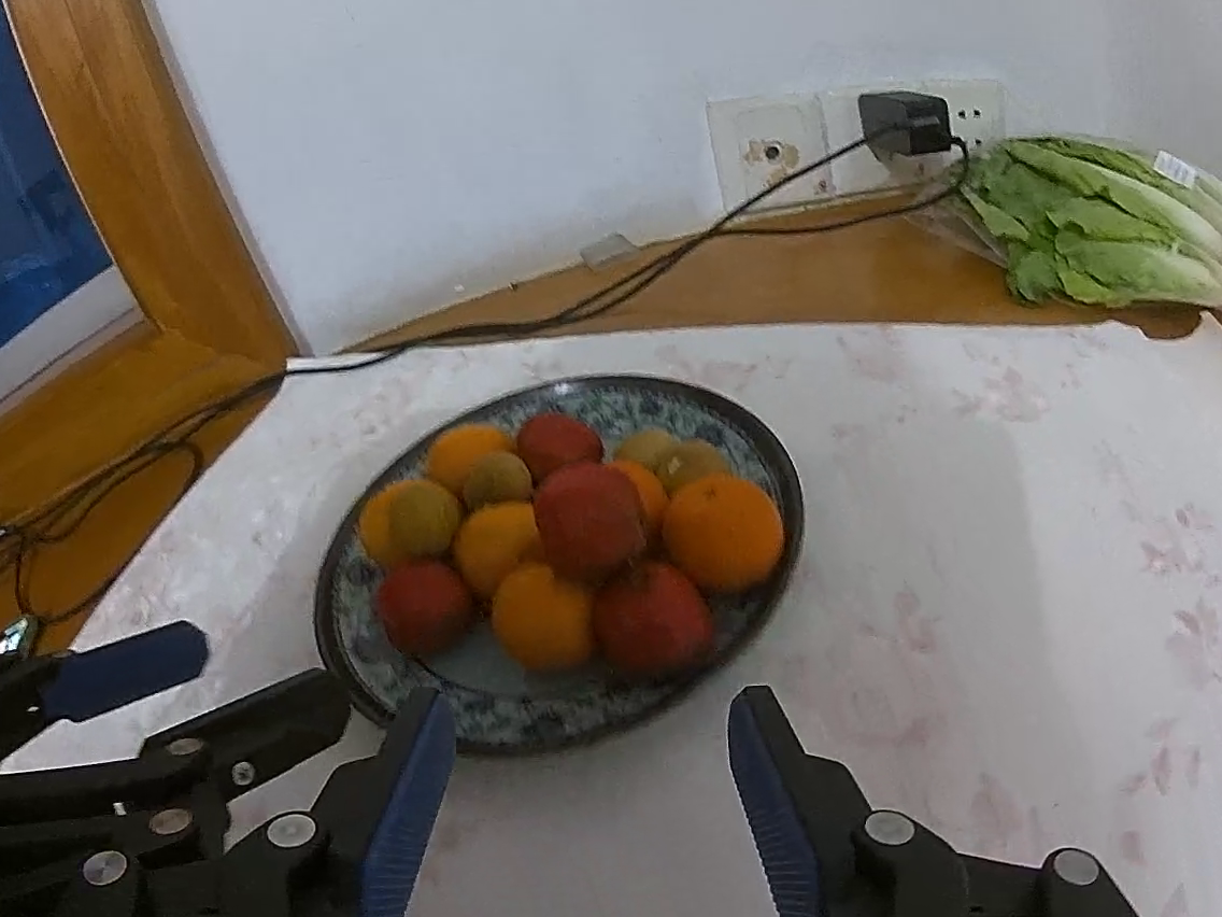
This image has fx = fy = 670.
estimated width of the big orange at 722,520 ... 33 millimetres
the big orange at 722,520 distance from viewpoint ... 182 millimetres
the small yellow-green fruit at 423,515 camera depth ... 219 millimetres
